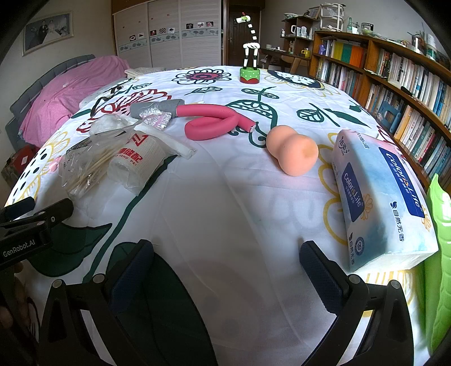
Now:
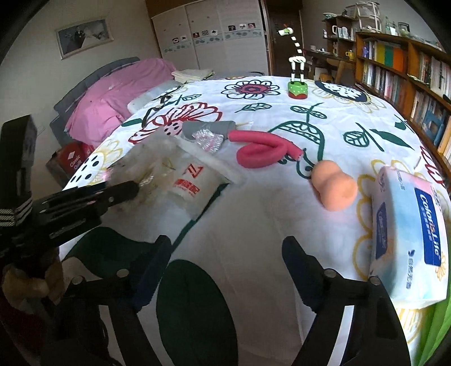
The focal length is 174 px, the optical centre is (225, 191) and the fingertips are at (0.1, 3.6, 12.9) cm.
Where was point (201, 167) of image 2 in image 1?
[146, 135]
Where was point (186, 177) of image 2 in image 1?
[129, 146]
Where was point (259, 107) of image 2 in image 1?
[210, 90]
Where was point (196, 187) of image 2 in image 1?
[139, 156]
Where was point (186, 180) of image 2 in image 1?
[129, 149]
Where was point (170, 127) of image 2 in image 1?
[119, 112]
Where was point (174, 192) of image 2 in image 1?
[116, 162]
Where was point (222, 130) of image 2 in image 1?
[170, 109]
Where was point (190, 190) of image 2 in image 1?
[132, 158]
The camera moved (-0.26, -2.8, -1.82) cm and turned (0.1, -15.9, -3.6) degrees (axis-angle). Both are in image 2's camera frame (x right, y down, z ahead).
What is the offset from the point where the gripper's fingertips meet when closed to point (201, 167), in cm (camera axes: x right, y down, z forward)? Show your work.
Match in image 1: (146, 135)
Lens distortion: too large to triangulate
Depth ≈ 16.7 cm
Right of the camera = (x − centre x) × depth / focal length = (201 − 225) × 16.7 / 174 = -2.3 cm
Down from the camera = (y − centre y) × depth / focal length = (167 − 191) × 16.7 / 174 = -2.3 cm
From the fingertips = (right, down, depth) − fingertips = (-2.3, -2.3, 16.7) − (0.1, 3.6, 12.9) = (-2.4, -5.9, 3.8) cm
Is that point where the fingertips would close? no
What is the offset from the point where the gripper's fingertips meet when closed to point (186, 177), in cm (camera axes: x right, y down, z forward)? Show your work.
Match in image 1: (129, 146)
Lens distortion: too large to triangulate
Depth ≈ 15.8 cm
Right of the camera = (x − centre x) × depth / focal length = (186 − 225) × 15.8 / 174 = -3.5 cm
Down from the camera = (y − centre y) × depth / focal length = (177 − 191) × 15.8 / 174 = -1.3 cm
From the fingertips = (right, down, depth) − fingertips = (-3.5, -1.3, 15.8) − (0.1, 3.6, 12.9) = (-3.6, -4.9, 2.9) cm
Is that point where the fingertips would close? no
